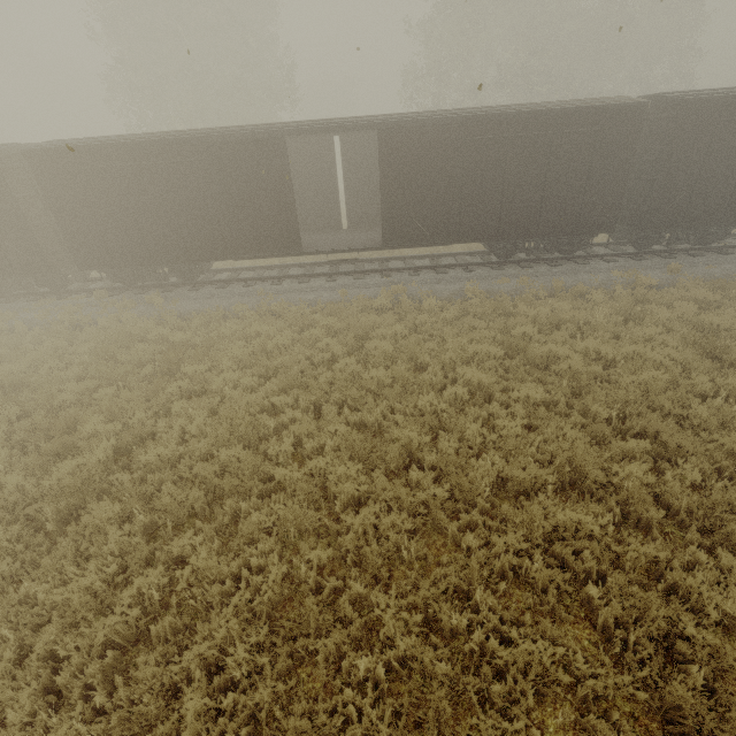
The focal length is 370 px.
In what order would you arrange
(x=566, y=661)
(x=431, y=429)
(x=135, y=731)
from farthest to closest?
(x=431, y=429), (x=566, y=661), (x=135, y=731)

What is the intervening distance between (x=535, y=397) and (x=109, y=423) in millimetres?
8501

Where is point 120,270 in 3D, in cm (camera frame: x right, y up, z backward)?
(-911, 357, -1352)

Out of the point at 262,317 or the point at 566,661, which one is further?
the point at 262,317

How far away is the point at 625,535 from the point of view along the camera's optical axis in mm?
4777

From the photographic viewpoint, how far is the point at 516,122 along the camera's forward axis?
10.9m

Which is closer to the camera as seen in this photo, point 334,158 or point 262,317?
point 262,317

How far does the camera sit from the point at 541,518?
16.3ft

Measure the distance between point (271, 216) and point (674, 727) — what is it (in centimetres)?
1340

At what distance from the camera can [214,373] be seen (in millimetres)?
9125

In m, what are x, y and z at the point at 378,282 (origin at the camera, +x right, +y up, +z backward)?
(0.40, 3.12, -13.41)

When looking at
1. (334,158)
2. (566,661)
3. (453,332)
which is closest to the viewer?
(566,661)

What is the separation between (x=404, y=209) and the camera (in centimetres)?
1206

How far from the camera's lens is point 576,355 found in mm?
8164

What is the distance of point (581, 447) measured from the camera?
573 cm

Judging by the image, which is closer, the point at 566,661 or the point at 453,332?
the point at 566,661

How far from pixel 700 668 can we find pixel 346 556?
3.98 meters

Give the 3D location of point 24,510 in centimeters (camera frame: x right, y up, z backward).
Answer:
(-552, -229, -592)

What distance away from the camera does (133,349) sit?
9914mm

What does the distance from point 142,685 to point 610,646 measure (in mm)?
5030

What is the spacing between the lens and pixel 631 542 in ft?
15.3

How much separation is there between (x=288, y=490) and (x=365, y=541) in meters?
1.48

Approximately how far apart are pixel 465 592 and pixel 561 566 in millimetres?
1385
